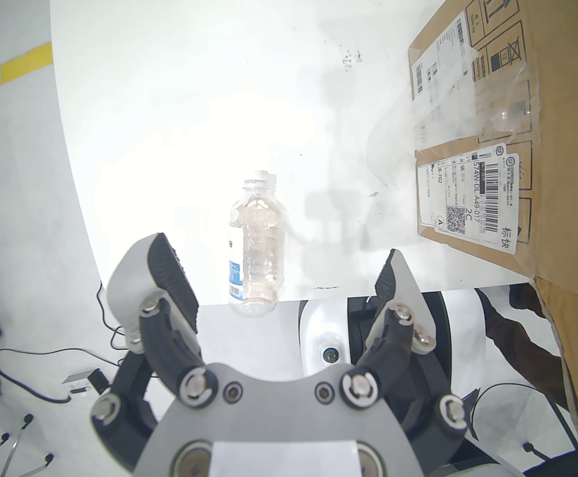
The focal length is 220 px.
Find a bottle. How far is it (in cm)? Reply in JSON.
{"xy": [255, 226], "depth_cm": 27.0}
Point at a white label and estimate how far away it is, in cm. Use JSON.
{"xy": [235, 232], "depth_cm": 25.7}
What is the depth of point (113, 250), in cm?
33.5
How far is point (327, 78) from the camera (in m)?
0.262
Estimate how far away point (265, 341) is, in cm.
105.7
